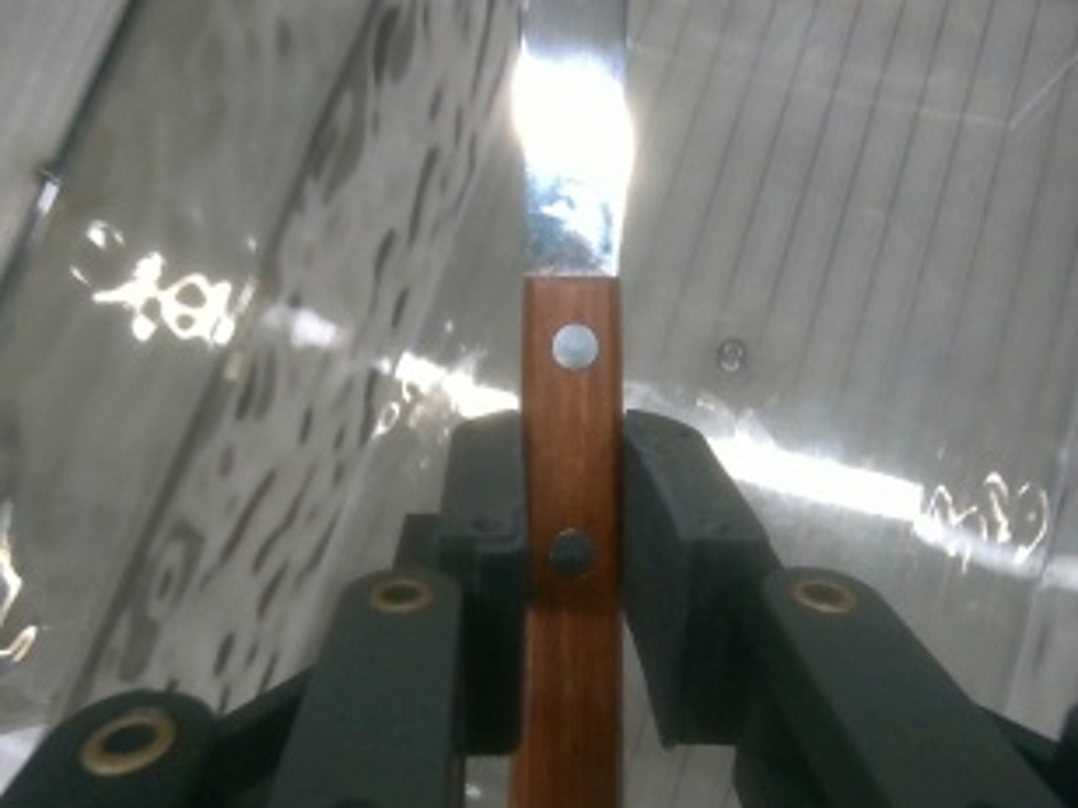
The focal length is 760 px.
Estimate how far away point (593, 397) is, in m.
0.093
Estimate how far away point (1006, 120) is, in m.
0.183
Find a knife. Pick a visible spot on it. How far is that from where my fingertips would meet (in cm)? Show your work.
Where the fingertips would meet: at (562, 478), depth ≈ 11.2 cm
Knife: at (572, 124), depth ≈ 10.4 cm
Forward = object depth - fingertip depth = 10.4 - 11.2 = -0.8 cm
Right of the fingertips ≈ 0.1 cm
Down from the fingertips ≈ -4.9 cm
Total distance = sqrt(forward^2 + right^2 + down^2) = sqrt((-0.8)^2 + 0.1^2 + (-4.9)^2) = 5.0 cm
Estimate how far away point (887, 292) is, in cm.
17.7
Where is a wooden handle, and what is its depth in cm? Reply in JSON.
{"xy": [568, 760], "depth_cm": 9.1}
